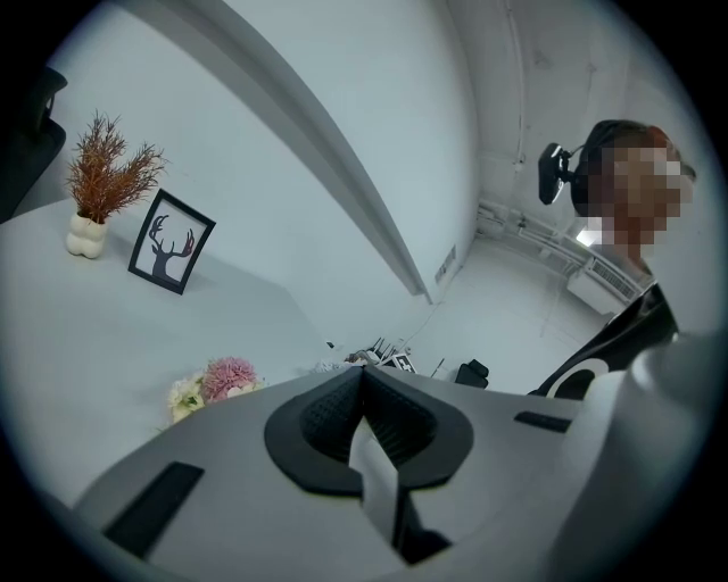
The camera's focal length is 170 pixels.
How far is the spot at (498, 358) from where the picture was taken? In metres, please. 2.01 m
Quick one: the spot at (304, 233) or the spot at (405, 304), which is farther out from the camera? The spot at (405, 304)
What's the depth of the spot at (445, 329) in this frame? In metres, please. 2.53 m
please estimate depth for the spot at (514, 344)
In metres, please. 1.96 m
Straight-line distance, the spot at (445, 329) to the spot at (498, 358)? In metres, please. 0.93 m
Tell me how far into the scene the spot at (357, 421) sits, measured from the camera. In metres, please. 0.09 m
